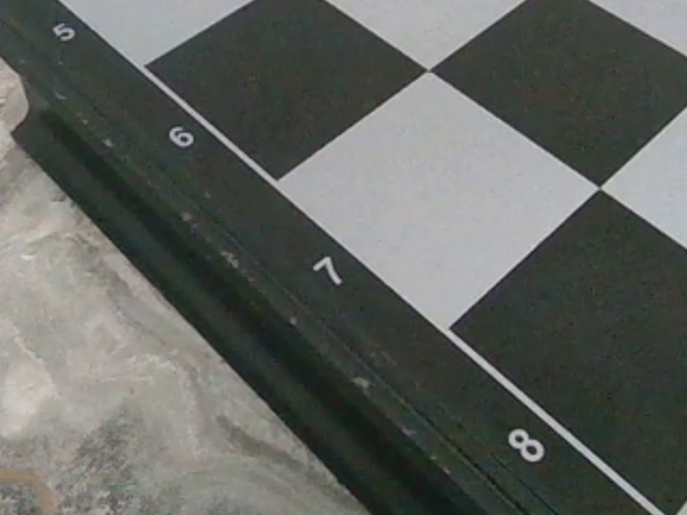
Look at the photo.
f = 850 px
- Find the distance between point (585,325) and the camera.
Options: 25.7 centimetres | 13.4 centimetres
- 13.4 centimetres
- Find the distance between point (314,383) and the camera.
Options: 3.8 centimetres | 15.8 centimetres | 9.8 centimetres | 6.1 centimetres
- 15.8 centimetres
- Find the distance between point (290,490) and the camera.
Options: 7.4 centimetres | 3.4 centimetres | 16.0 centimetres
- 16.0 centimetres
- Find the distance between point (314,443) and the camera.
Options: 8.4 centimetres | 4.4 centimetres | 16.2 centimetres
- 16.2 centimetres
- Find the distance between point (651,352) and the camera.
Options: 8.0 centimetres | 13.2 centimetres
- 13.2 centimetres
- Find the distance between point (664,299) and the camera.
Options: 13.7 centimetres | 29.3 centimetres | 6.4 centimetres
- 13.7 centimetres
